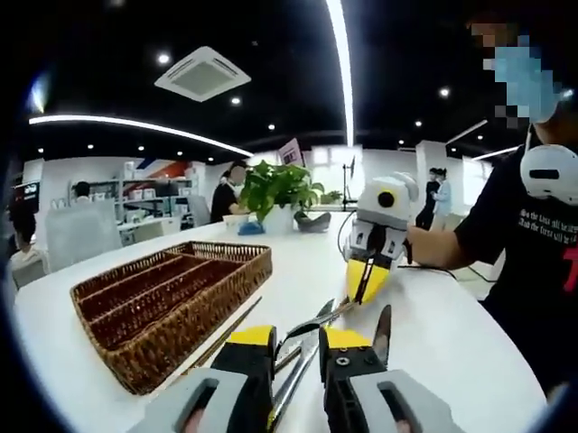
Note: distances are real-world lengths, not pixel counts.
<question>What is the Euclidean distance between the spot at x=199, y=189 and the spot at x=237, y=87?</question>
<answer>About 3.62 metres, straight-line.</answer>
<question>What's farther from the viewpoint: the spot at x=265, y=142 or the spot at x=188, y=272?</question>
<answer>Probably the spot at x=265, y=142.</answer>
<question>Of the spot at x=298, y=359 and the spot at x=199, y=189, which has the smaller depth?</question>
<answer>It looks like the spot at x=298, y=359 is nearer.</answer>
<question>From the camera's point of view, is the spot at x=421, y=124 or the spot at x=237, y=87 farther away?</question>
<answer>The spot at x=421, y=124 is the more distant one.</answer>
<question>Camera distance of the spot at x=202, y=337?</question>
<answer>Roughly 0.17 metres from the viewpoint.</answer>
